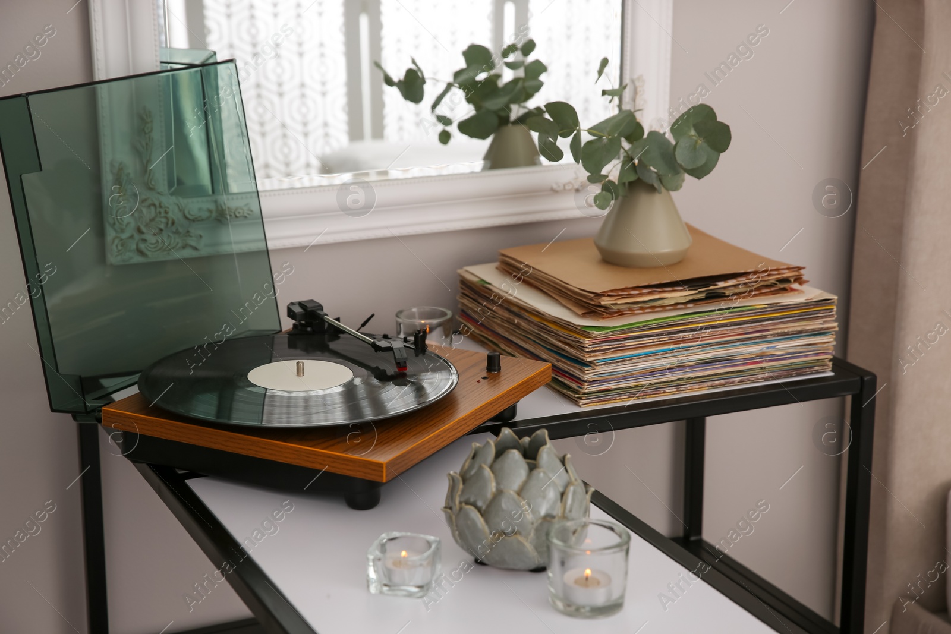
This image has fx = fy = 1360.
**wondering how long the turntable wooden base at pixel (337, 441) is
[metres]**
It's about 0.4 m long.

**To grasp the ceramic vase at pixel (643, 230), what opening width is needed? [metres]**
Approximately 0.1 m.

**What's the camera's distance to the turntable at pixel (315, 407)? [metres]**
Roughly 1.2 m.

**Does the ceramic artichoke candle holder at pixel (513, 500) measure less than 0.06 m from side to side? True or false?**
false

**Could you estimate how far the glass votive candle holder at pixel (588, 567) is from the camera? [metres]**
Its depth is about 1.1 m.

